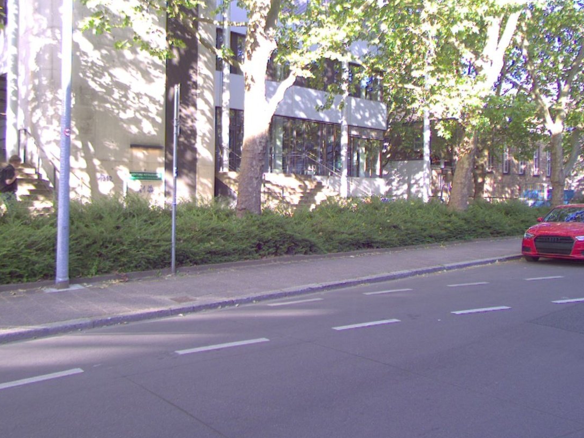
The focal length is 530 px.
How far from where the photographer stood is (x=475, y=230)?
1704 centimetres

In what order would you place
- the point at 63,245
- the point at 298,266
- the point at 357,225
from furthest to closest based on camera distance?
the point at 357,225 → the point at 298,266 → the point at 63,245

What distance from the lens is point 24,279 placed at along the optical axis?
763 centimetres

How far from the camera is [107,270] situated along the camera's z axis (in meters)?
8.57

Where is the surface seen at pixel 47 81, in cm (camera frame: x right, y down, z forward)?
(-758, -411, 1572)

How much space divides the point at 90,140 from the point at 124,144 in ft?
3.81

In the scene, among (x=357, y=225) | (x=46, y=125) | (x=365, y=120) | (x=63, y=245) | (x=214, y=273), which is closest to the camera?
(x=63, y=245)

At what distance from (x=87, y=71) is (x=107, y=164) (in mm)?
2874

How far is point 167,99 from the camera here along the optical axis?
18.1 m

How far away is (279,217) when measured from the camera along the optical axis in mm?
11539

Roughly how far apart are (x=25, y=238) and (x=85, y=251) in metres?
1.00

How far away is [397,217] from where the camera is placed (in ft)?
49.0

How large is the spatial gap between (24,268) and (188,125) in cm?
1185

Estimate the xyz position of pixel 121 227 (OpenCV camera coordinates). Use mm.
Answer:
(-3084, 155, 9376)

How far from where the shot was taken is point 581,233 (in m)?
12.6

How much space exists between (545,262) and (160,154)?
12.0m

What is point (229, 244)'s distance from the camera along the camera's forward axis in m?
10.3

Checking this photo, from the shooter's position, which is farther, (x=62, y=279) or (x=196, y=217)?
(x=196, y=217)

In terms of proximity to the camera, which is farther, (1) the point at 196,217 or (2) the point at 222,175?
(2) the point at 222,175

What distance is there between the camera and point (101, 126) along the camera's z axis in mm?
16446

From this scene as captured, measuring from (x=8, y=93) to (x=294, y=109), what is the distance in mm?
16470

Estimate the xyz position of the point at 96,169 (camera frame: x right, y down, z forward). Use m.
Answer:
(-6.25, -1.51, 16.45)

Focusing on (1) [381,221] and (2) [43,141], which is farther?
(2) [43,141]
